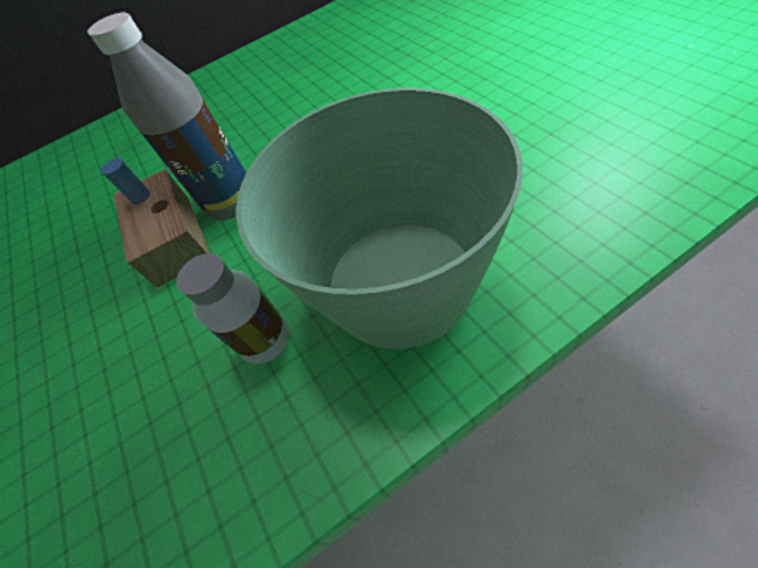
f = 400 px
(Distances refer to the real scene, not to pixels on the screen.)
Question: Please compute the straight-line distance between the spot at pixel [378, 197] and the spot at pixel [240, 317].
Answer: 146 millimeters

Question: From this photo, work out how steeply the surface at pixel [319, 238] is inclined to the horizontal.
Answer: 78 degrees

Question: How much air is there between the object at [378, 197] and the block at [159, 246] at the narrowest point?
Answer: 115 millimeters

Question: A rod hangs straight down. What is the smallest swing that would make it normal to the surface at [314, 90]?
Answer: 0 degrees

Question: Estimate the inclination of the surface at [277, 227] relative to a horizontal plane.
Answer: 79 degrees

